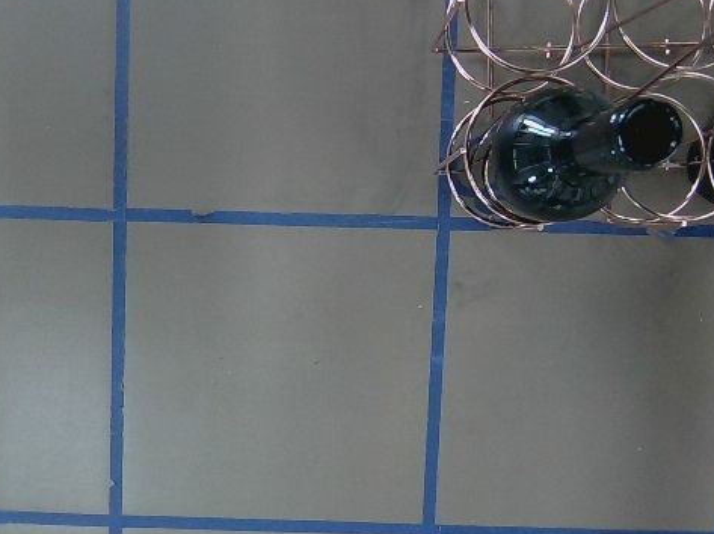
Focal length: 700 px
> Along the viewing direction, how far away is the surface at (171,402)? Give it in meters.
0.529 meters, roughly.
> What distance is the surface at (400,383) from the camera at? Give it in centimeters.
It's about 53.5 centimeters away.
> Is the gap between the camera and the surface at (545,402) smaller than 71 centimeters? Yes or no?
Yes.
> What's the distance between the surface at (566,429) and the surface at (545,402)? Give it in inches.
Somewhere around 1.1 inches.
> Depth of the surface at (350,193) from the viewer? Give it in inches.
Its depth is about 20.8 inches.
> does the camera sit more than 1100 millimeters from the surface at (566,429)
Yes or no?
No.
